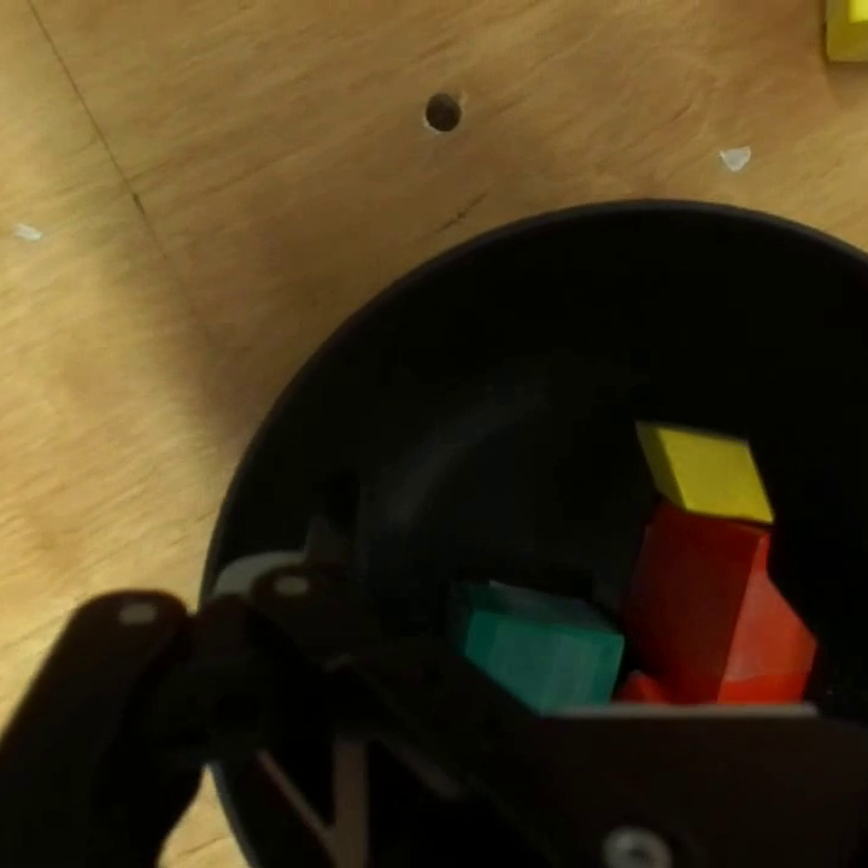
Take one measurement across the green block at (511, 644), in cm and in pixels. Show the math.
True span ≈ 4.1 cm
Opposite edges: (450, 632), (620, 668)
Span in the image = √((620 − 450)² + (668 − 632)²) = 174 px
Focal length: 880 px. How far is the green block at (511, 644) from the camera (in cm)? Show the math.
Depth = focal length × true span ÷ span in the image = 880 × 4.1 ÷ 174 = 20.7 cm
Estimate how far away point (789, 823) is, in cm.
8.1
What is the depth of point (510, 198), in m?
0.23
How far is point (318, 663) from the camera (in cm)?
9.9
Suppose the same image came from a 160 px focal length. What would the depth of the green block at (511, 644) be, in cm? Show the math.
Depth = focal length × true span ÷ span in the image = 160 × 4.1 ÷ 174 = 3.8 cm
